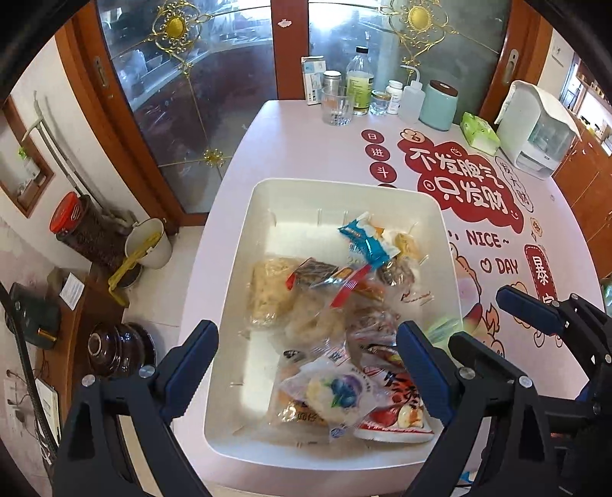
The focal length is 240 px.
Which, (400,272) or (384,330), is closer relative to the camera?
(384,330)

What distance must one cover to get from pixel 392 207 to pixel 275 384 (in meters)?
0.27

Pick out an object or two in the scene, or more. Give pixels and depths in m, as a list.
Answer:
- pink printed tablecloth (298, 130): 0.484 m

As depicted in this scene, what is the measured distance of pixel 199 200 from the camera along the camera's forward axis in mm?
1082

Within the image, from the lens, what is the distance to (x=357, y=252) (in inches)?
11.84

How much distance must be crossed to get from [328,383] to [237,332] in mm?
113

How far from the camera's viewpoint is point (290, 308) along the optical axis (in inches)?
10.26

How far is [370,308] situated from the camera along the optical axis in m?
0.25

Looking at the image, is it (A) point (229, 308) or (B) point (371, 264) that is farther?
(B) point (371, 264)

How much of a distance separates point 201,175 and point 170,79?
0.47 meters

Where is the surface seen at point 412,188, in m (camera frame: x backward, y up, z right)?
(-0.394, 0.133, 0.202)

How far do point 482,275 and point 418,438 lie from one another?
274 millimetres

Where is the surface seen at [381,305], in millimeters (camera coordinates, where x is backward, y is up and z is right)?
(-251, -52, 87)

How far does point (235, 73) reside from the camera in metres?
0.54

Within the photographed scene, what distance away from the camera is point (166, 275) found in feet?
3.60

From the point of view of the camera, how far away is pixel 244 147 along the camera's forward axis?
45.7 centimetres

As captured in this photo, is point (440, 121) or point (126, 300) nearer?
point (440, 121)
